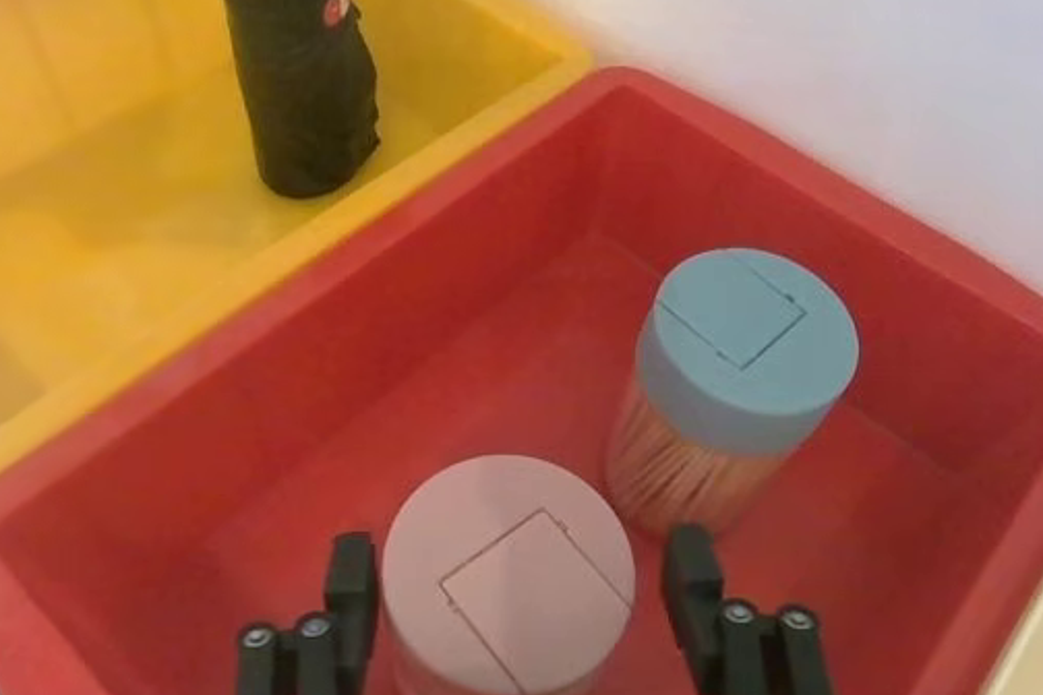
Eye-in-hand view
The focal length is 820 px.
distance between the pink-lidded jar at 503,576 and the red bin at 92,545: 0.108 m
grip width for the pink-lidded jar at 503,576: 0.049 m
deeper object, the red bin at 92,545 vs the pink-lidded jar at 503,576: The red bin
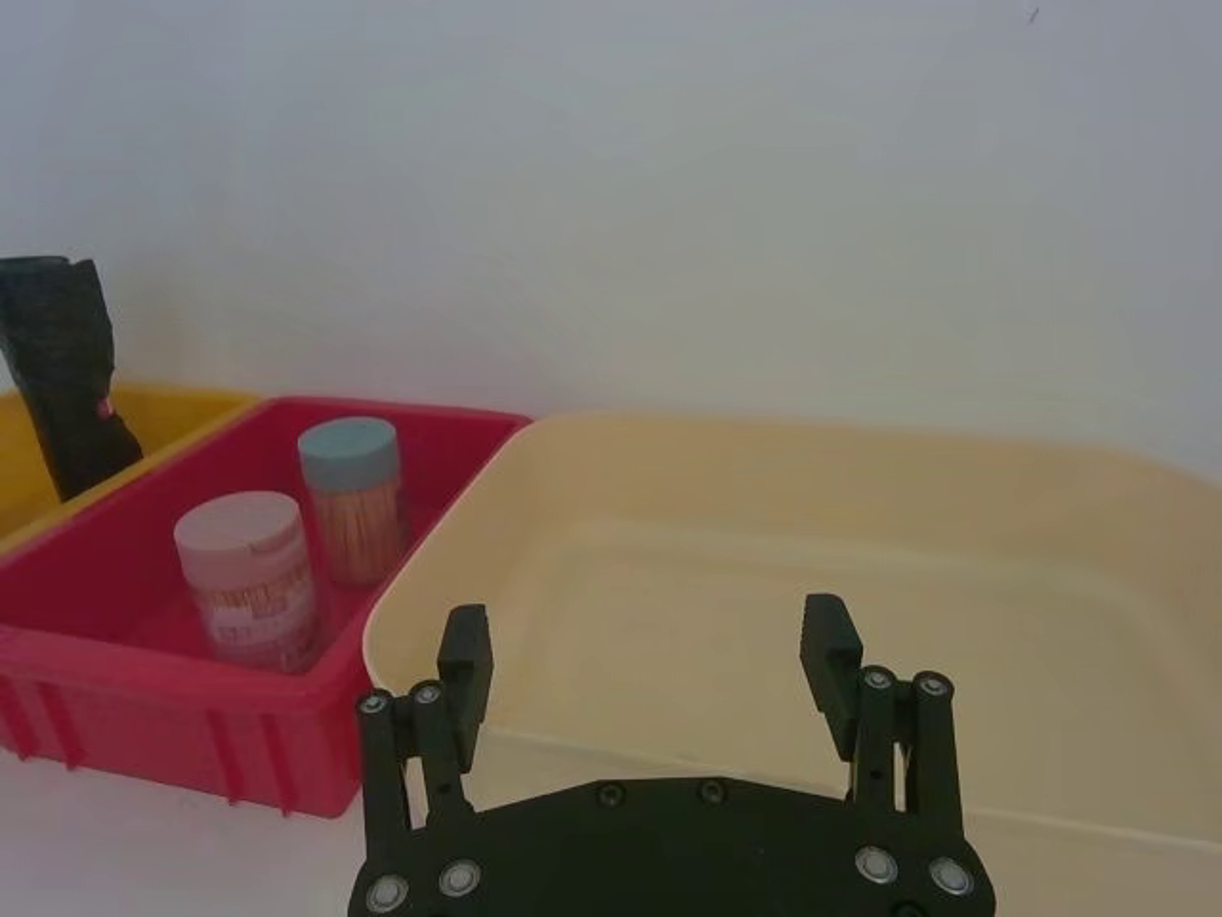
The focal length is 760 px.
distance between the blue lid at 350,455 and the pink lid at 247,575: 0.087 m
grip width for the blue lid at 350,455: 0.048 m
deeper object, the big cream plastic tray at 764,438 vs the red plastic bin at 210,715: The big cream plastic tray
